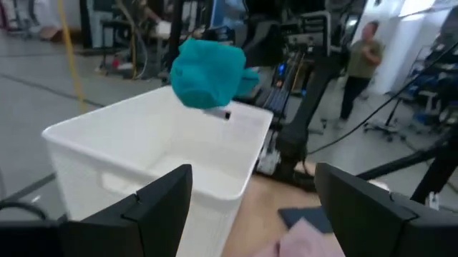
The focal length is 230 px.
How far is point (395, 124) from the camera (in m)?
4.547
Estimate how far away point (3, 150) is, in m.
1.943
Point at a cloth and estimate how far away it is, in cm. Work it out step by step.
Position in the image: (210, 77)
Edge pixels: (210, 107), (218, 43)
Size in the image = √((218 − 210)² + (107 − 43)²) = 64 px
True size ≈ 6.6 cm
Depth = focal length × true size ÷ size in the image = 230 × 6.6 ÷ 64 = 23.7 cm
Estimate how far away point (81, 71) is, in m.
4.295
